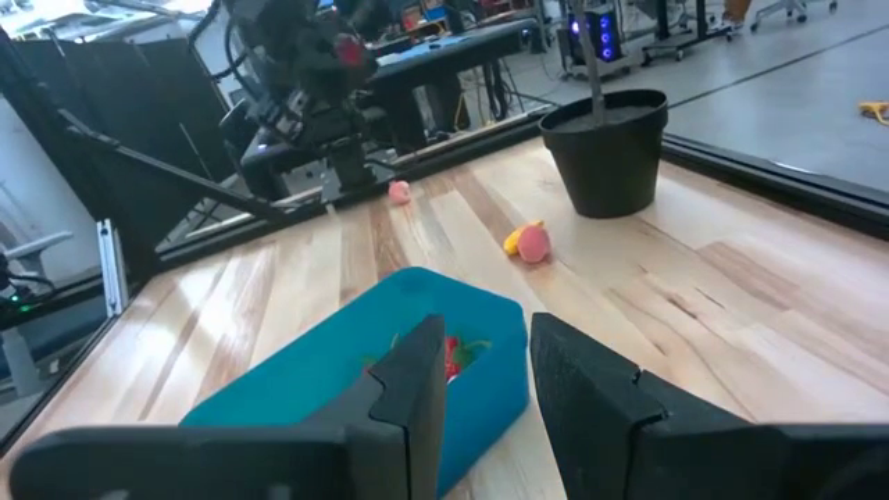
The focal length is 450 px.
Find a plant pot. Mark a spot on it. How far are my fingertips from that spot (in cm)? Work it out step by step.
Where the fingertips would meet: pixel (490, 328), depth ≈ 10.9 cm
Plant pot: pixel (606, 157), depth ≈ 41.2 cm
Forward = object depth - fingertip depth = 41.2 - 10.9 = 30.3 cm
Right of the fingertips ≈ 13.6 cm
Down from the fingertips ≈ -10.5 cm
Distance = √(forward² + right² + down²) = √(30.3² + 13.6² + (-10.5)²) = 34.8 cm
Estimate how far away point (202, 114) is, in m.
3.627
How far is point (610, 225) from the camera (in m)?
0.443
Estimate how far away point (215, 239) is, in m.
0.725
